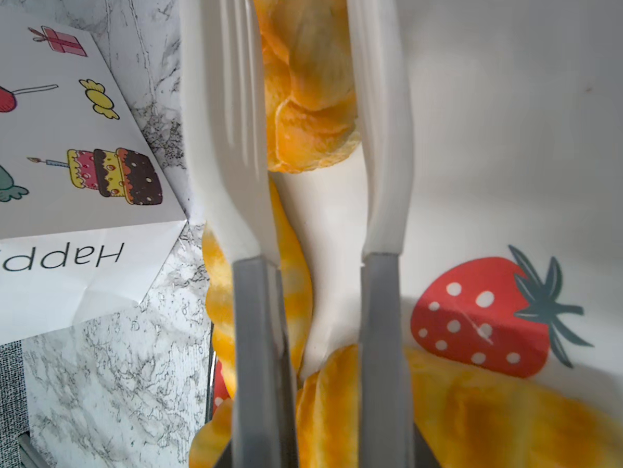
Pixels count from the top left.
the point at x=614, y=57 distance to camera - 11 cm
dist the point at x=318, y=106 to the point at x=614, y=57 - 10 cm
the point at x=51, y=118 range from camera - 24 cm
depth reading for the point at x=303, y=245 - 19 cm
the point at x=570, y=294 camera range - 12 cm
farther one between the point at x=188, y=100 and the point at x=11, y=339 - the point at x=11, y=339
